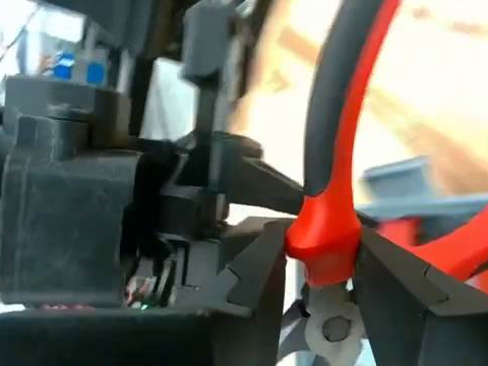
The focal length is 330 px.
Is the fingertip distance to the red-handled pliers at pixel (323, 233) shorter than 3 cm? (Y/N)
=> Y.
